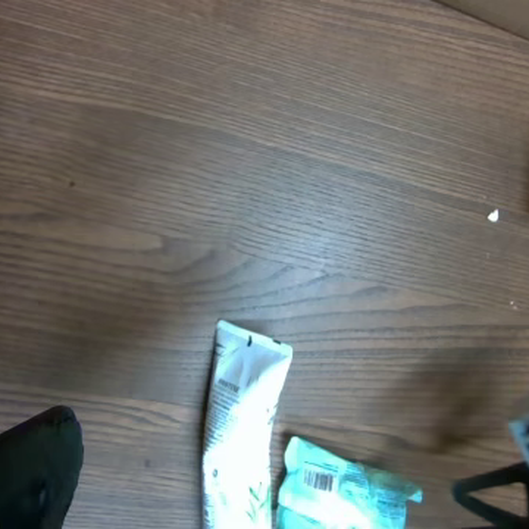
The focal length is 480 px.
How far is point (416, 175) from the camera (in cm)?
41.6
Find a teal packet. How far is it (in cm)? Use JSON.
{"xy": [341, 494], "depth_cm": 35.8}
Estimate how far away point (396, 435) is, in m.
0.42
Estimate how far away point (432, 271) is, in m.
0.42
